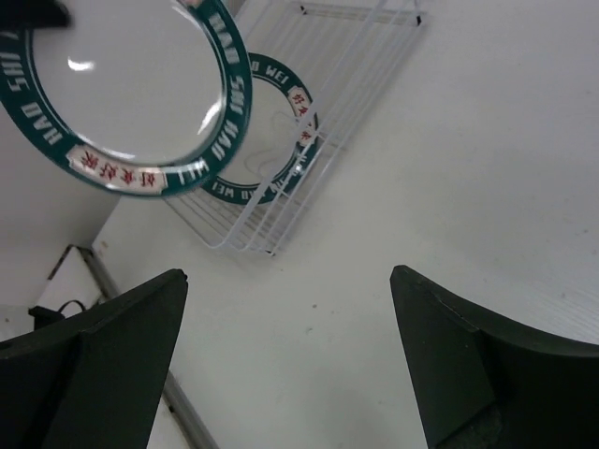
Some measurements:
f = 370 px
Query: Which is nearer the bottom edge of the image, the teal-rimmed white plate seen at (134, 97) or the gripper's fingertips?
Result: The gripper's fingertips
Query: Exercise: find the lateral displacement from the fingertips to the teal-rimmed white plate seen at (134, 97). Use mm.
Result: Left 120 millimetres
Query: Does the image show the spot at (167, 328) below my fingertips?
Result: Yes
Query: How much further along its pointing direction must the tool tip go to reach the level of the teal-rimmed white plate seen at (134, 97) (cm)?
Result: 17.3 centimetres
